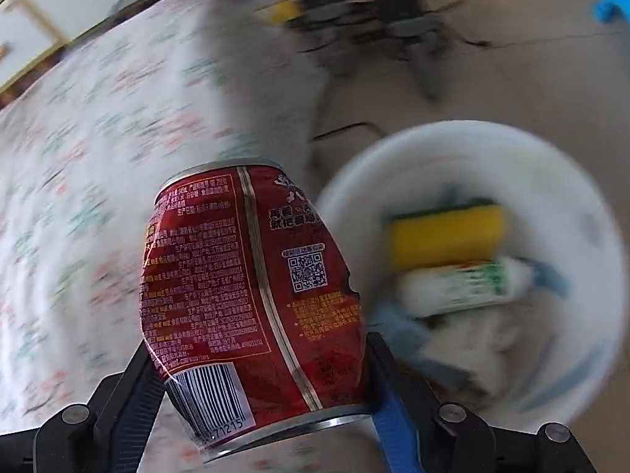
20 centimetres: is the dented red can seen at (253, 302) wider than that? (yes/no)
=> No.
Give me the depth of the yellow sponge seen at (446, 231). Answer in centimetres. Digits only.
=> 24.9
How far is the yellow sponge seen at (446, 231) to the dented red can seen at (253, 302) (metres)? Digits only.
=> 0.198
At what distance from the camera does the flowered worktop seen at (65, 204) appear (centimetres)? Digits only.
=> 28.1
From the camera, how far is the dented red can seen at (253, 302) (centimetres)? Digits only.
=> 10.3
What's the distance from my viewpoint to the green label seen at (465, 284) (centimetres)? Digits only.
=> 25.0
